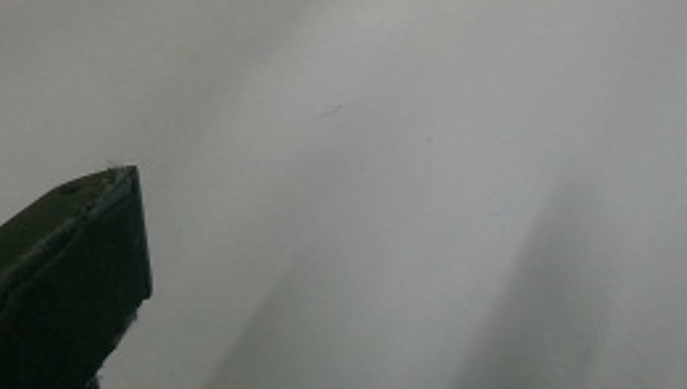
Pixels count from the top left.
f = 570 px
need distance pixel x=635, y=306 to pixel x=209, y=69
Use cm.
They're about 12.6 centimeters apart.
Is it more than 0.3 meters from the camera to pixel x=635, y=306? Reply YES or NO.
NO
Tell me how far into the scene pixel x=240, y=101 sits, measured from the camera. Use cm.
Around 15.7 centimeters.
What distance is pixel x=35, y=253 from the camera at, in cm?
6.5 centimeters, roughly.
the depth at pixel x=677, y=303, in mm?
Approximately 133 millimeters.
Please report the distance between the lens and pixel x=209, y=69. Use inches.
Looks like 6.3 inches.
